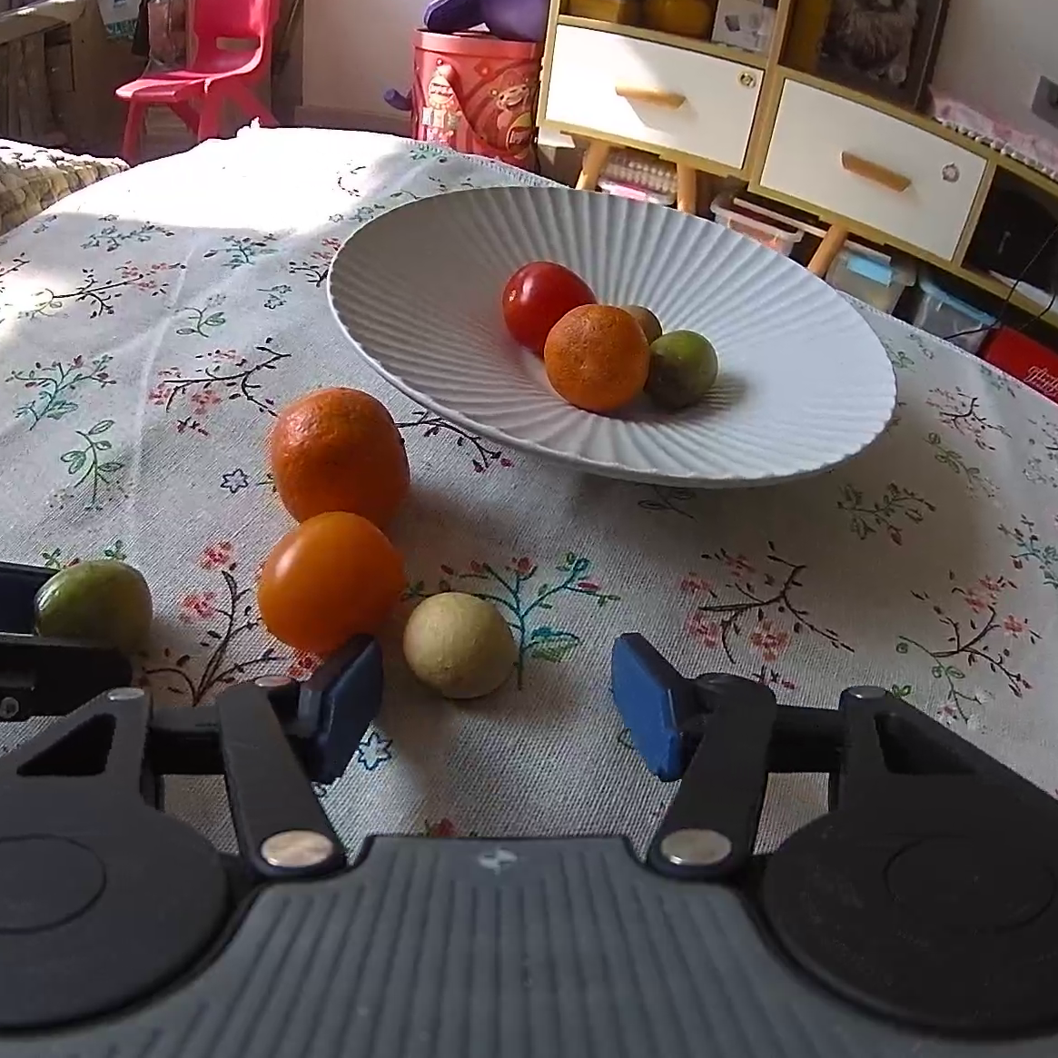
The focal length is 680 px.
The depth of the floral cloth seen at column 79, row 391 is 8.9 inches.
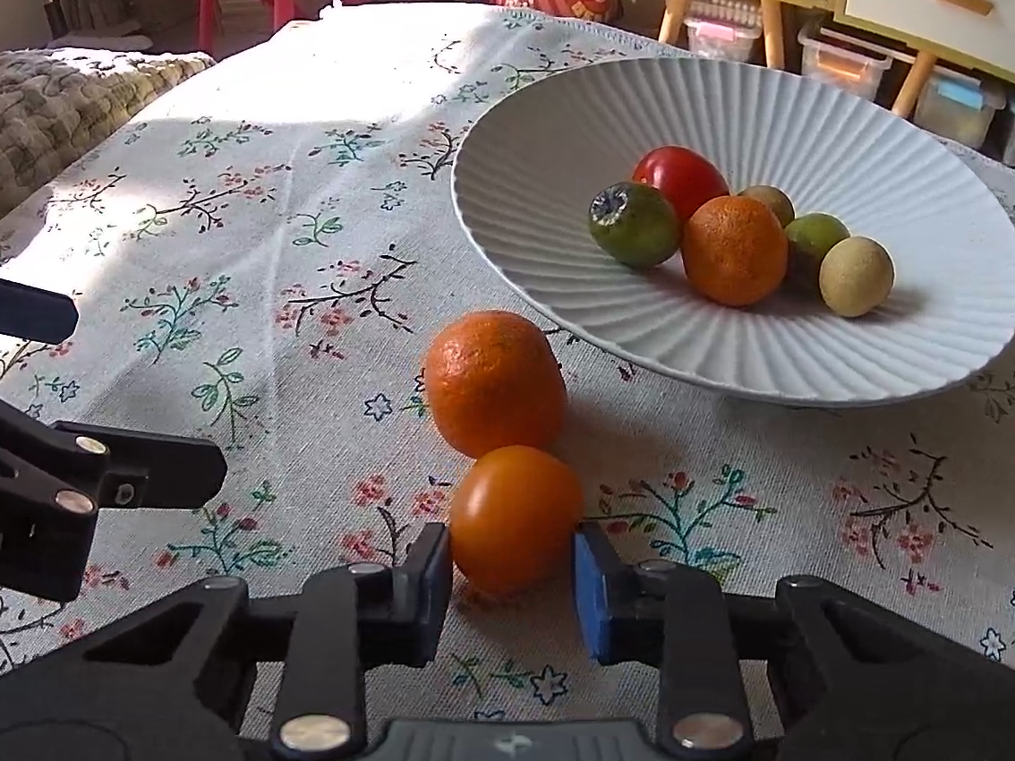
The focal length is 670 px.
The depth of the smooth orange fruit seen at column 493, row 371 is 6.6 inches.
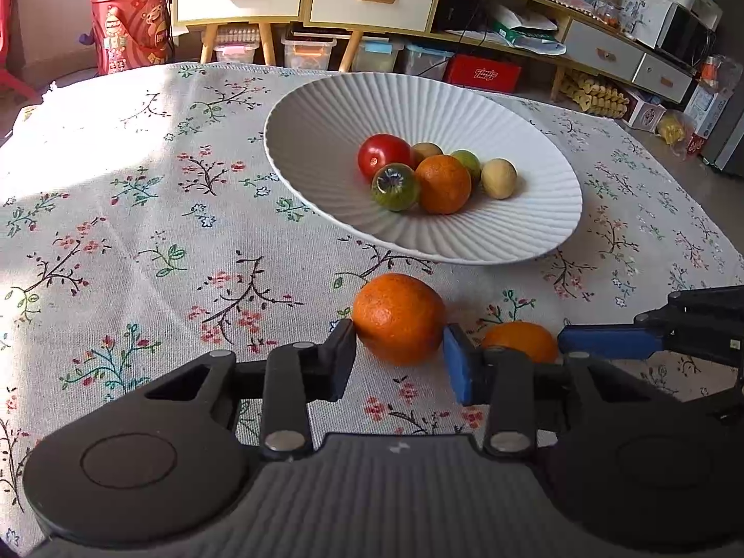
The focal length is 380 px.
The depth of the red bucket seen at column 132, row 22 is 29.5 inches.
